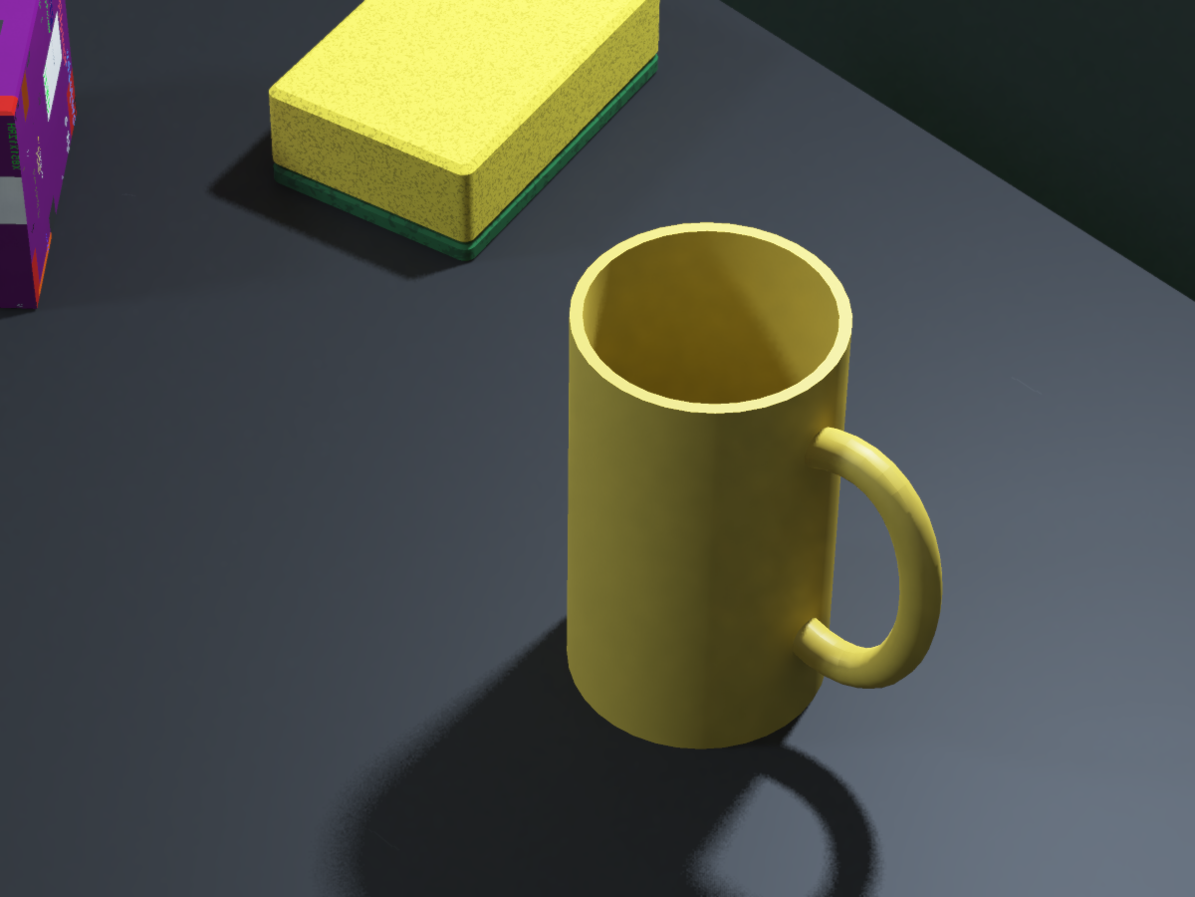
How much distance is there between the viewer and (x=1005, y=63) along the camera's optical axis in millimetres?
1467

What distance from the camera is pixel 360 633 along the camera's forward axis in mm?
1011

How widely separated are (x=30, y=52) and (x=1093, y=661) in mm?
326

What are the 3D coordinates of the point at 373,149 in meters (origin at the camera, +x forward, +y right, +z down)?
(1.103, -0.062, -0.082)

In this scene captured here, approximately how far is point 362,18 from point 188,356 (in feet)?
0.389

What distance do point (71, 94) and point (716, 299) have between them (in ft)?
0.863

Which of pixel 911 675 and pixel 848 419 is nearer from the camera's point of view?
pixel 911 675

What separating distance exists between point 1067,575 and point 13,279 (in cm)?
29.7

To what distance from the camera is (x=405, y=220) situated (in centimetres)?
111.6

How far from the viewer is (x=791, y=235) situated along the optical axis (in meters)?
1.122

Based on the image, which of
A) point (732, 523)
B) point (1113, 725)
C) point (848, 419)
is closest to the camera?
point (732, 523)

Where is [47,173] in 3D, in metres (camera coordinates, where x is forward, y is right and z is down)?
(1.106, -0.152, -0.076)

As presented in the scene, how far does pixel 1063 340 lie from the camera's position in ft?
3.583

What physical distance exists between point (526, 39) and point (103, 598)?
0.712 ft

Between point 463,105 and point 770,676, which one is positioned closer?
point 770,676

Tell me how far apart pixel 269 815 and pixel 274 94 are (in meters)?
0.238

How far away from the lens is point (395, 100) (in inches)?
43.67

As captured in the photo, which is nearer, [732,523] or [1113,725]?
[732,523]

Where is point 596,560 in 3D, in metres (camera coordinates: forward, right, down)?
(0.956, 0.000, 0.027)

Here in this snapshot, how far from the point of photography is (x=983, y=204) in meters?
1.132

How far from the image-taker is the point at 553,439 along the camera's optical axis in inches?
41.82

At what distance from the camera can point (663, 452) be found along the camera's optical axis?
0.916 m

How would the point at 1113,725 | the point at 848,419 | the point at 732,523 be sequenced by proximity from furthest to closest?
the point at 848,419
the point at 1113,725
the point at 732,523
